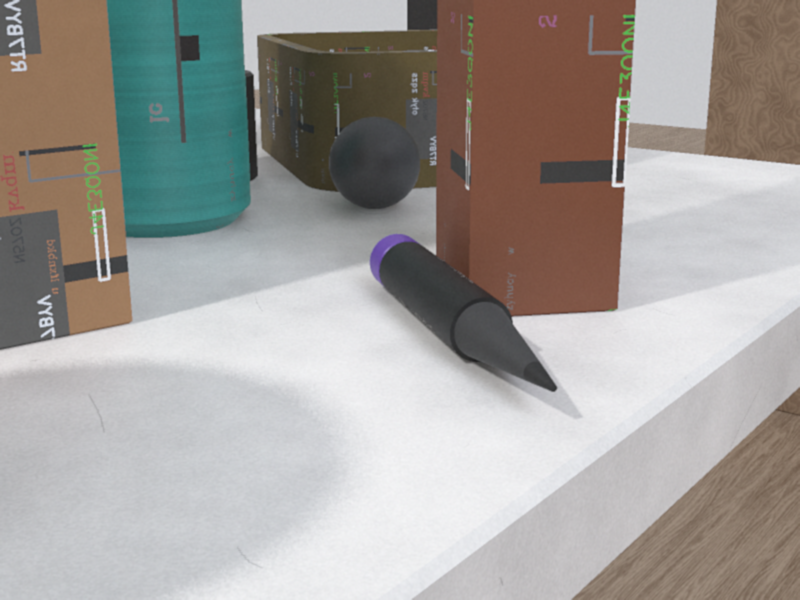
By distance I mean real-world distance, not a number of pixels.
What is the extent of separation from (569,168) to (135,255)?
143 mm

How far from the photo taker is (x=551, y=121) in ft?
0.848

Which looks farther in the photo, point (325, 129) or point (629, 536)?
point (325, 129)

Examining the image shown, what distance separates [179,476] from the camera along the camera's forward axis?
18.8 centimetres

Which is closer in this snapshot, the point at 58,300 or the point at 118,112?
the point at 58,300

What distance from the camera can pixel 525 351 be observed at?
0.218 m

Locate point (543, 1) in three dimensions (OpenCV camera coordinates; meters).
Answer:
(0.034, -0.070, 0.250)

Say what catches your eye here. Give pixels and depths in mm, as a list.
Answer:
- ball (374, 162): 374 mm

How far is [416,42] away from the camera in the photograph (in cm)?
54.9

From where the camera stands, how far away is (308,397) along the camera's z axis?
0.222 m

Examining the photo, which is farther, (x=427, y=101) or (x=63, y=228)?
(x=427, y=101)

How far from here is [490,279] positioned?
10.55 inches

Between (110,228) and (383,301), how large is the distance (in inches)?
2.88

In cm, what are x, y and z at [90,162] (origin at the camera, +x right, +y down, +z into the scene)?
(-7.3, -3.2, 25.2)

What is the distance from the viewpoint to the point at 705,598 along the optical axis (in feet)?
4.198

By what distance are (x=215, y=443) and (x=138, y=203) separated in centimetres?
16.2

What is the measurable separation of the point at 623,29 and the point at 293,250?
5.10 inches

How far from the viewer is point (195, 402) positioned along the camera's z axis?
0.220 metres
